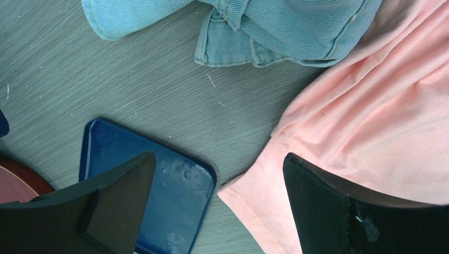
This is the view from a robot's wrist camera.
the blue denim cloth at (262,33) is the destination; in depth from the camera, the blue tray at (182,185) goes closer
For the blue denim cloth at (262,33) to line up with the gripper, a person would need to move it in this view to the left.
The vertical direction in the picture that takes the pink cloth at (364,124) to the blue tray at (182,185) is down.
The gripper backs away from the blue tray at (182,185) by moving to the right.
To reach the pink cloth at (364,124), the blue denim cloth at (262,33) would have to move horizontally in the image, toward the right.
